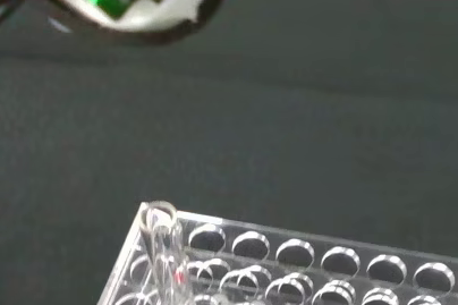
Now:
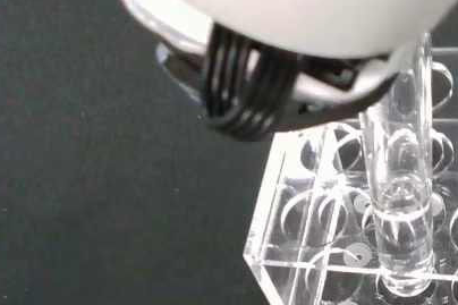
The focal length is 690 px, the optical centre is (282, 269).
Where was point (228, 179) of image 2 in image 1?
[94, 267]
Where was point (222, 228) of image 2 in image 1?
[85, 300]
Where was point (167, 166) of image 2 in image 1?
[52, 251]
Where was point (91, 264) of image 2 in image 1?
out of view
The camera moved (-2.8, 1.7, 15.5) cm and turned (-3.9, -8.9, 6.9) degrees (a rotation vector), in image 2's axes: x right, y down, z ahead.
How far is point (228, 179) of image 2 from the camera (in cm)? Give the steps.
Same point in image 1: (94, 267)
Lens distortion: small
With the camera's turn undone = (94, 267) rotated by (3.9, 8.9, -6.9) degrees = (203, 236)
Shift in y = 236 - 179 = 57 px
Pixels from centre = 236 - 269 = -33 px
Depth = (focal length · move down - pixels from centre · move ahead) / shift = (690 · 1.7 - (-33) · 15.5) / 57 = (1173 - (-511.5)) / 57 = 1684.5 / 57 = 29.6 cm
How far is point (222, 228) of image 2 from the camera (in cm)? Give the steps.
Same point in image 1: (85, 300)
Lens distortion: small
With the camera's turn undone = (85, 300) rotated by (3.9, 8.9, -6.9) degrees = (199, 269)
Shift in y = 269 - 228 = 41 px
Pixels from centre = 269 - 269 = 0 px
Depth = (focal length · move down - pixels from centre · move ahead) / shift = (690 · 1.7 - 0 · 15.5) / 41 = (1173 - 0) / 41 = 1173 / 41 = 28.6 cm
